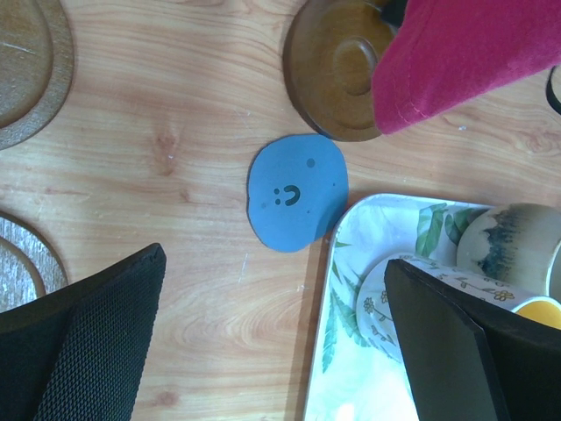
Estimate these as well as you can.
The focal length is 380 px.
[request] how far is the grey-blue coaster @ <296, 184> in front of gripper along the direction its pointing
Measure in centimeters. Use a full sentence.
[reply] Depth-wise, along the approach, the grey-blue coaster @ <296, 184> lies in front of the fingers by 11.3 centimeters.
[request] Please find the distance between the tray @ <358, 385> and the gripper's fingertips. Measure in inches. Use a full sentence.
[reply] The Euclidean distance from the gripper fingertips to the tray @ <358, 385> is 9.3 inches.
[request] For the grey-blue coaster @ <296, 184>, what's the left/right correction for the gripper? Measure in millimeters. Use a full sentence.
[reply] The lateral offset of the grey-blue coaster @ <296, 184> from the gripper fingertips is 13 millimeters to the right.
